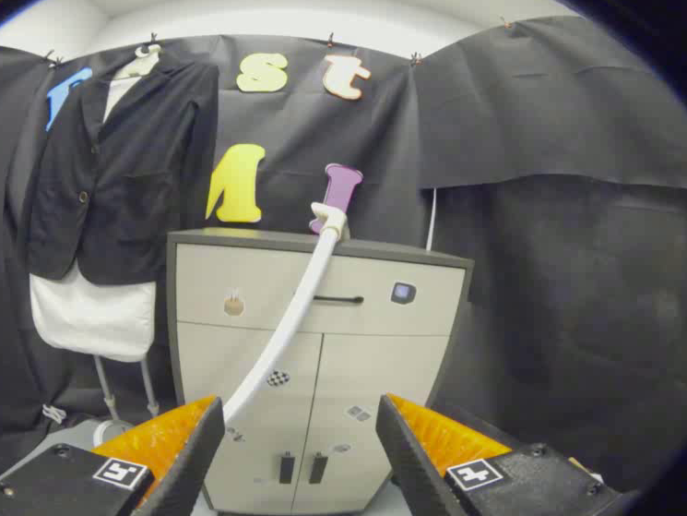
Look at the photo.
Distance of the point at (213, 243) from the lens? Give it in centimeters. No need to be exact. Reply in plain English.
The point at (213, 243) has a depth from the camera of 43 cm.
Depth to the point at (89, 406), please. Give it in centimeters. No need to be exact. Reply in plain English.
In camera coordinates, the point at (89, 406) has a depth of 88 cm.
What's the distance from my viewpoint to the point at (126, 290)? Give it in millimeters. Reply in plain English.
The depth of the point at (126, 290) is 437 mm.
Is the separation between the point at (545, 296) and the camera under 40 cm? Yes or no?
No
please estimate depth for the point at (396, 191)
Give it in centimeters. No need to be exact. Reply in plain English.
The distance from the camera to the point at (396, 191) is 112 cm.
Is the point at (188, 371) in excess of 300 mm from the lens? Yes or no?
Yes
